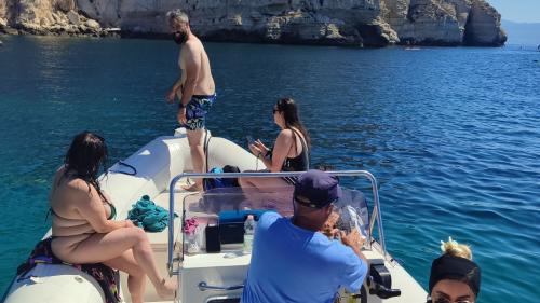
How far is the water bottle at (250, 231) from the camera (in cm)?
378.9
